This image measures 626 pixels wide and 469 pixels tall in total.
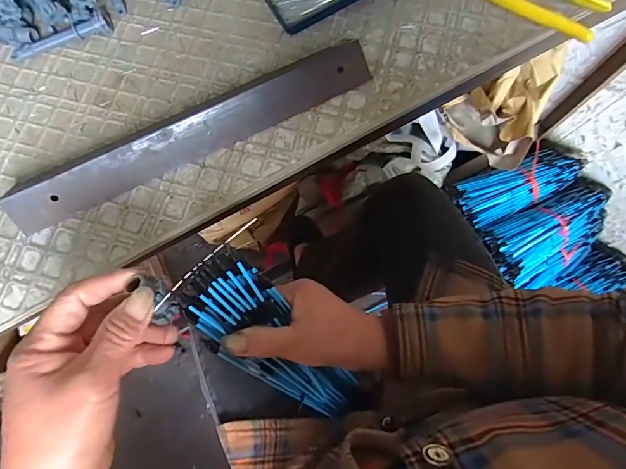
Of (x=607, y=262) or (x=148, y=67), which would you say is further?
(x=607, y=262)

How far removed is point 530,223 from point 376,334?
2.314 feet

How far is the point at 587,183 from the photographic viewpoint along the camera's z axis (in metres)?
0.956

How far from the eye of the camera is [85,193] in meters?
0.331

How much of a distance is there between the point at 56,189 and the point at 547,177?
3.023 feet

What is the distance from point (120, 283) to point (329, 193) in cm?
77.3

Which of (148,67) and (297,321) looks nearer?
(297,321)

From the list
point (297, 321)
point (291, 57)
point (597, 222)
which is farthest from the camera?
point (597, 222)

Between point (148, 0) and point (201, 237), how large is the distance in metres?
0.744

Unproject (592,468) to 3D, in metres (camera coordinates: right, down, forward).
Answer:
(0.122, 0.101, 0.187)

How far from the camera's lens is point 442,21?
355mm

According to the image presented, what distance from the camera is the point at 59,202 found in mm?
328

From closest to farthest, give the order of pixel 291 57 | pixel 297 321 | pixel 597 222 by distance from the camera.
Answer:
pixel 297 321 < pixel 291 57 < pixel 597 222

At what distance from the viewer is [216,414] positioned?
0.518m

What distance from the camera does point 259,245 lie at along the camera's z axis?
42.20 inches

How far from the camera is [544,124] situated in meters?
0.973

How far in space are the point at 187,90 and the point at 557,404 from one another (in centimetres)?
36.0

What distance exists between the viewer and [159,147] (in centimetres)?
32.6

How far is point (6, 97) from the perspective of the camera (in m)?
0.362

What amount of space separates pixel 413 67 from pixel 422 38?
3.1cm

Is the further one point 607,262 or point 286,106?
point 607,262

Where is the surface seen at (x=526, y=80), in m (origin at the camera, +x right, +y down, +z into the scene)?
(0.442, -0.322, 0.820)

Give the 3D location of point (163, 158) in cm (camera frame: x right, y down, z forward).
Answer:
(-12.5, -6.4, 33.3)
